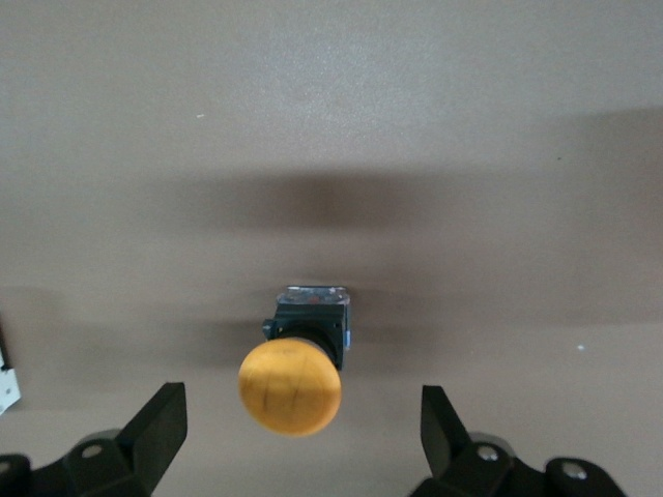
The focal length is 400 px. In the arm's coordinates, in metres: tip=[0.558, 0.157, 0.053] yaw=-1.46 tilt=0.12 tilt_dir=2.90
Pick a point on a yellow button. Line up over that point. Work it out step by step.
Yellow button: pixel (291, 388)
Going straight down, the gripper lands at: (307, 395)
Gap right in the image ≈ -0.003 m
Gap up in the image ≈ 0.014 m
Image right, in the arm's axes = (cos(yaw), sin(yaw)) = (cos(-1.46), sin(-1.46)) = (0.111, -0.994)
Image up, in the arm's axes = (-sin(yaw), cos(yaw)) = (0.994, 0.111)
Move = gap right * image right + gap up * image up = -0.003 * (0.111, -0.994) + 0.014 * (0.994, 0.111) = (0.014, 0.005) m
New position = tip + move = (0.558, 0.157) + (0.014, 0.005) = (0.572, 0.162) m
Length of the move = sqrt(0.014^2 + 0.005^2) = 0.015 m
Lined up before moving (within 0.02 m)? 0.015 < 0.02, so yes
